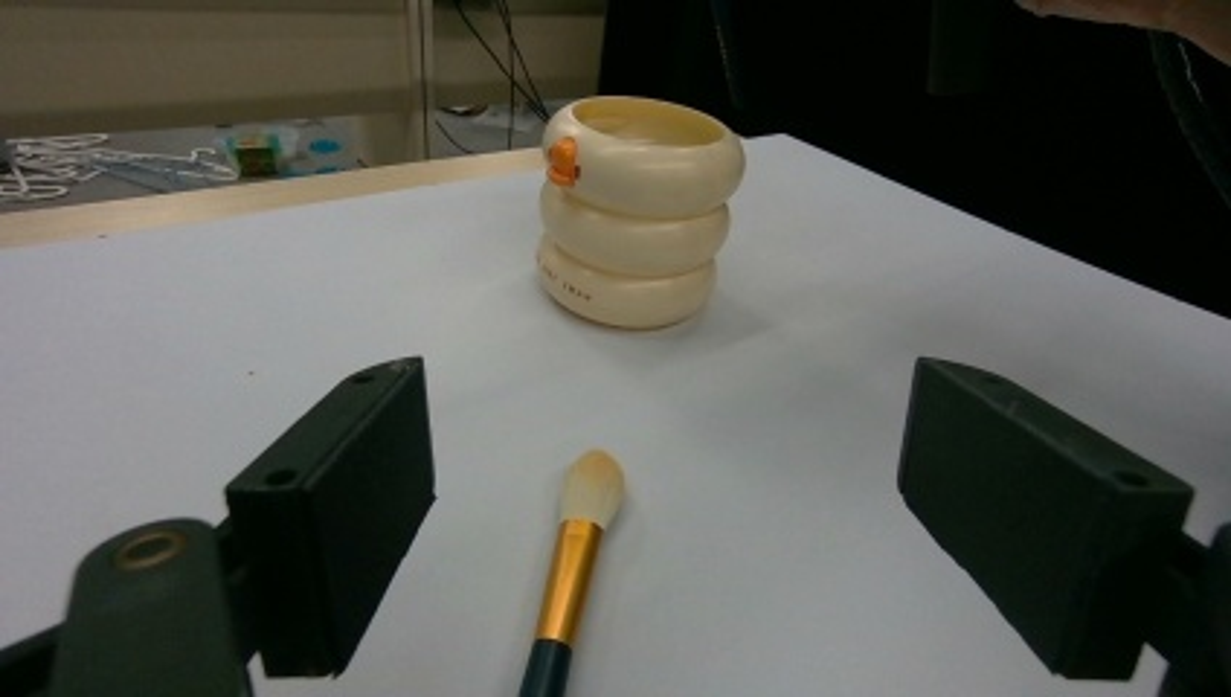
- the cream ribbed holder at column 643, row 155 grasp width: 95 mm
